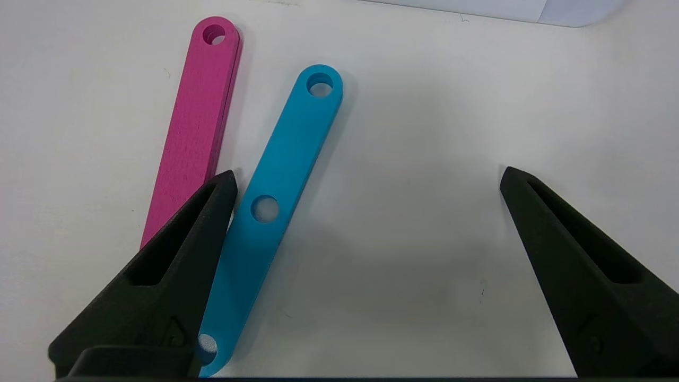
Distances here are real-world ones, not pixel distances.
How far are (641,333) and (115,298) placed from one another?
0.106 metres

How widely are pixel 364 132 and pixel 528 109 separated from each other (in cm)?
6.6

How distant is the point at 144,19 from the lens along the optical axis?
146 millimetres

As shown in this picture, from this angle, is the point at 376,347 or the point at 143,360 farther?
the point at 376,347

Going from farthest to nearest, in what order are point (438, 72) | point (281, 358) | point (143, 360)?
point (438, 72), point (281, 358), point (143, 360)

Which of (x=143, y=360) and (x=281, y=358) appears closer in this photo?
(x=143, y=360)

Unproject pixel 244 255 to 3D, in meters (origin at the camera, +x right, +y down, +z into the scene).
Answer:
(-0.033, 0.021, 0.118)

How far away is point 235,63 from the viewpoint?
139 mm

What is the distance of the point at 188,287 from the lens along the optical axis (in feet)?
0.285

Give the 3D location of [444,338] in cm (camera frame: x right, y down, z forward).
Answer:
(3.6, 5.0, 12.0)

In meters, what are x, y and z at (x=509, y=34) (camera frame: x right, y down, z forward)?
(0.069, -0.067, 0.142)

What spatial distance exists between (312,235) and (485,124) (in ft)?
0.261

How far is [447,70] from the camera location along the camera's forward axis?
140 mm

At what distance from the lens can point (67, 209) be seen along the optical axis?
131mm

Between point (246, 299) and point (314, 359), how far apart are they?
32mm

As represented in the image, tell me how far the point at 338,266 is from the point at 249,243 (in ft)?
0.107

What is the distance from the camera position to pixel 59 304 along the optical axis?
12.4 cm

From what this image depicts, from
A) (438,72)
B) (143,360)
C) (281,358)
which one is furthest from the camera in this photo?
(438,72)

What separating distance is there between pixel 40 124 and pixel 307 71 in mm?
110

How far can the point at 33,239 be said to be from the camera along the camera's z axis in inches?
5.08

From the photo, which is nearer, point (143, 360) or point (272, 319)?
point (143, 360)

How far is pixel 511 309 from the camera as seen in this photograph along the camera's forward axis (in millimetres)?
121

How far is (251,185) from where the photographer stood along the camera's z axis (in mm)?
124
